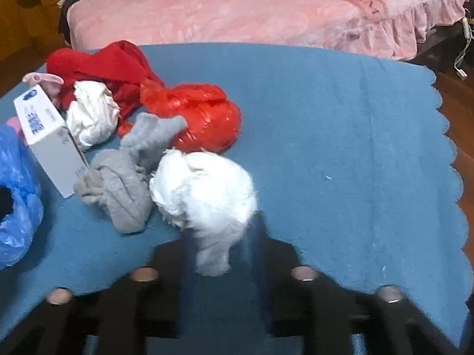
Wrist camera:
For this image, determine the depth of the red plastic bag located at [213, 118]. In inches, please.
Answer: The camera is 7.4 inches from the red plastic bag located at [213, 118].
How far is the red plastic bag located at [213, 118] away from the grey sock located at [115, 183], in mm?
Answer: About 77 millimetres, straight-line.
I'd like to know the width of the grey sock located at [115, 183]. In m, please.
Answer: Somewhere near 0.043 metres.
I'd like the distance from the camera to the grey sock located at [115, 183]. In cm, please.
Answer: 14.4 centimetres.
